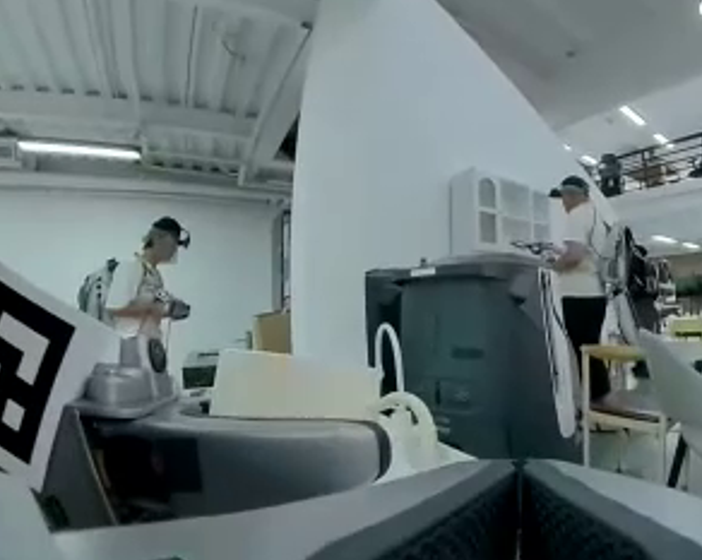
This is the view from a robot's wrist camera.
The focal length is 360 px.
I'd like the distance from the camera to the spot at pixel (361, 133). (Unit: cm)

158

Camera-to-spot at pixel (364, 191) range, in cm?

156

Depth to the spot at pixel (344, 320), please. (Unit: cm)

148

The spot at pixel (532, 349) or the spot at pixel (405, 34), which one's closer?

spot at pixel (532, 349)

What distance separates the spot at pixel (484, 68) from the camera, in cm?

318

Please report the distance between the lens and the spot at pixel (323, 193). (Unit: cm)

151

